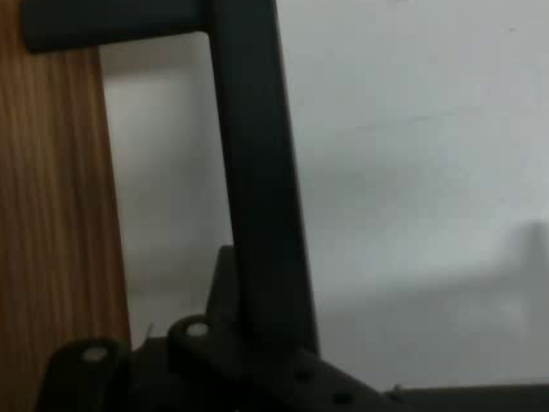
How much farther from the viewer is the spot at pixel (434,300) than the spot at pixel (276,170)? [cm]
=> The spot at pixel (434,300) is 7.3 centimetres farther back.
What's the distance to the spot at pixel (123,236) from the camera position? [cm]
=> About 23.5 centimetres.
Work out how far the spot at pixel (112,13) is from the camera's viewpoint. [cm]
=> Maybe 17.2 centimetres.
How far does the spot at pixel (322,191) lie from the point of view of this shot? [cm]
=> 22.7 centimetres.
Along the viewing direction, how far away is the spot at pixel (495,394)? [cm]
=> I'd estimate 11.6 centimetres.
